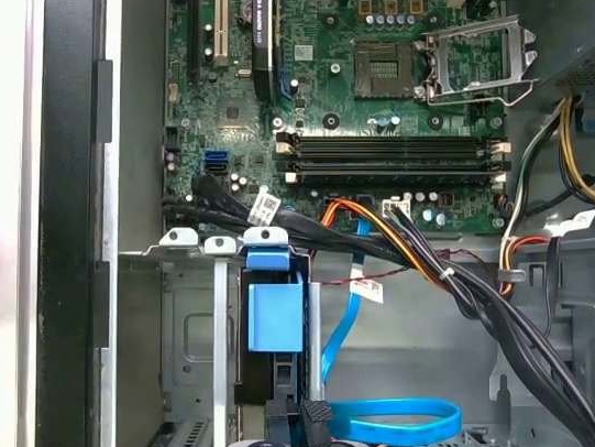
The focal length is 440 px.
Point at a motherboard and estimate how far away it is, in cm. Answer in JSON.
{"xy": [295, 79], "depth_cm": 31.6}
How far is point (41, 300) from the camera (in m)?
0.155
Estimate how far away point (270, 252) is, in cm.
16.9
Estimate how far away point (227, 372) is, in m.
0.173
